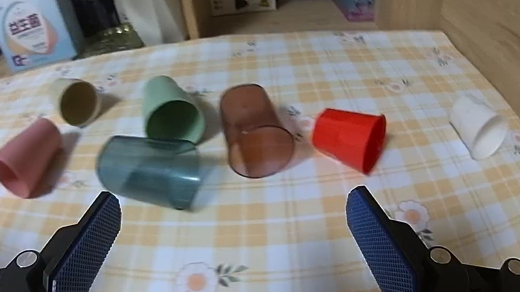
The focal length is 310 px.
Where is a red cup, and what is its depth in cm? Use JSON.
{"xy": [352, 137], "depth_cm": 27.8}
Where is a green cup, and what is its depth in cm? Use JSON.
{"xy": [171, 113], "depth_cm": 39.6}
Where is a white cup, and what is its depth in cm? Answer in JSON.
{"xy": [480, 126], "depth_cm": 25.9}
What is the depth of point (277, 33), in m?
0.598
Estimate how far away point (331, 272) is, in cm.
22.4
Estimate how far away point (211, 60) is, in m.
0.542
